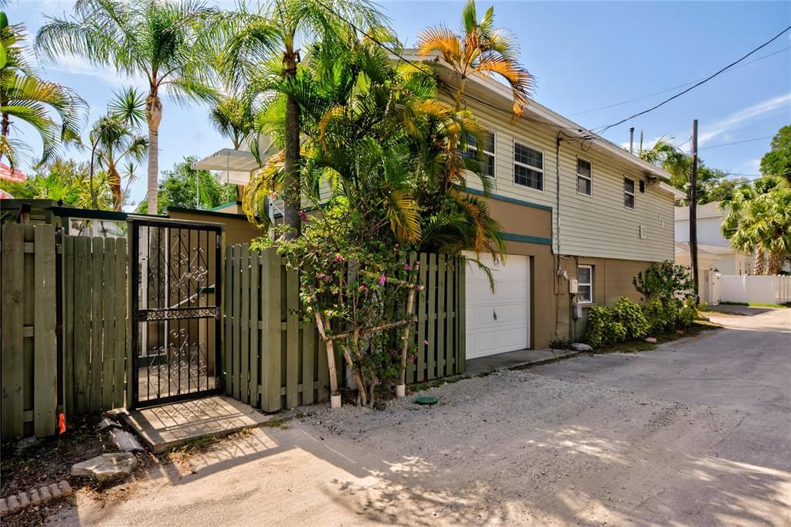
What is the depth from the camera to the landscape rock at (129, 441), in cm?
378.4
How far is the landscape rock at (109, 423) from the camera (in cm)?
411.3
